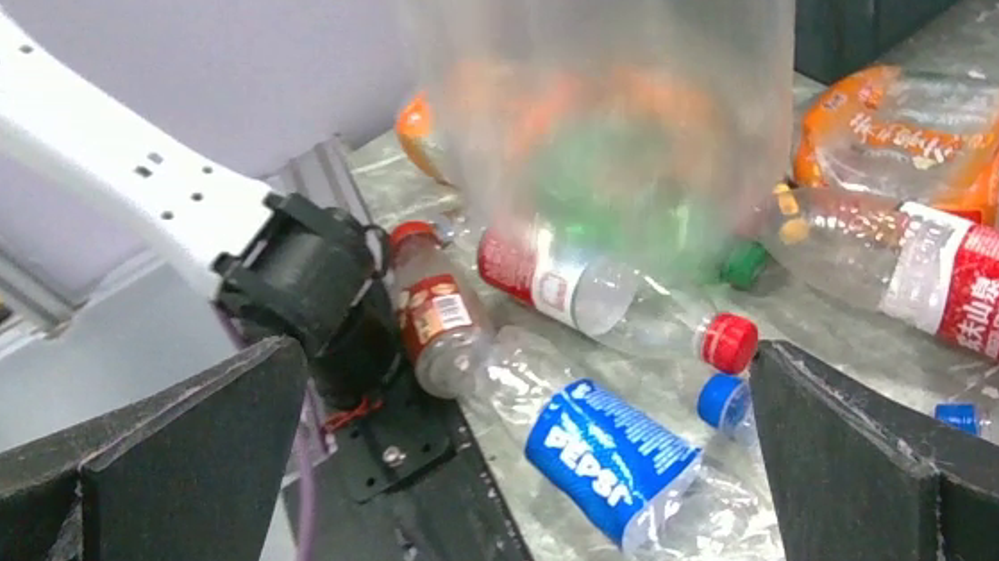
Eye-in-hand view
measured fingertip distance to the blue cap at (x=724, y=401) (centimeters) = 28.1
